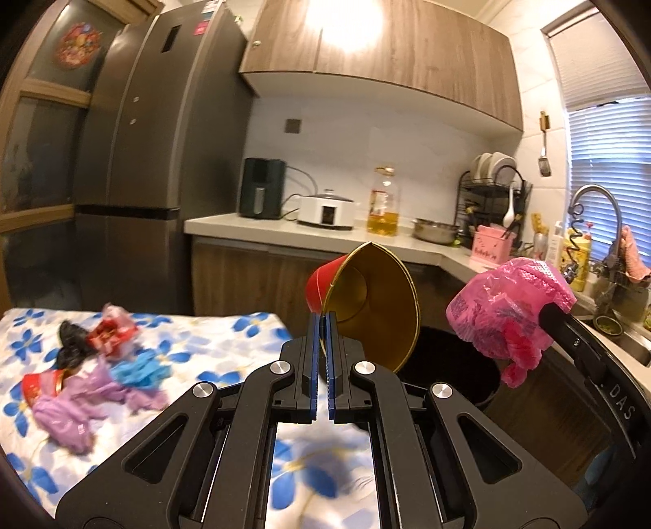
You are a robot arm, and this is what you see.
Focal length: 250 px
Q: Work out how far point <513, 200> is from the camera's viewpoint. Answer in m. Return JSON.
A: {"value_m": 0.95}
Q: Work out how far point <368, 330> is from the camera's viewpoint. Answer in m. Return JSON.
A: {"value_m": 0.16}
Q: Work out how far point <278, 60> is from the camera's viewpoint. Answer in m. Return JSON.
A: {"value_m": 0.88}
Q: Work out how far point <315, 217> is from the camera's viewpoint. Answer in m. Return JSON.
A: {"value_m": 1.07}
